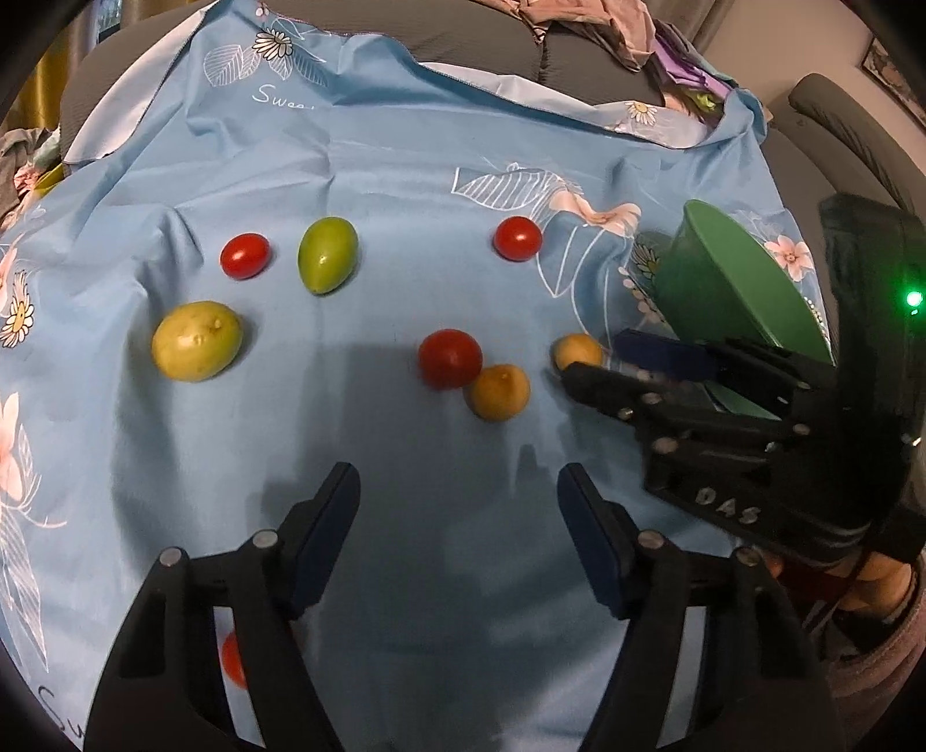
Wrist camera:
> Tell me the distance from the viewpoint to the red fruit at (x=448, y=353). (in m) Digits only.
0.153
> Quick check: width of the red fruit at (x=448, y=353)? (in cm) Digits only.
2.8
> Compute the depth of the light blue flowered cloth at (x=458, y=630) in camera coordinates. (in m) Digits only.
0.111
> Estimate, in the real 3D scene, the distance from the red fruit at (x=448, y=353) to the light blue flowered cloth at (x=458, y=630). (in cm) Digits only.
11.5
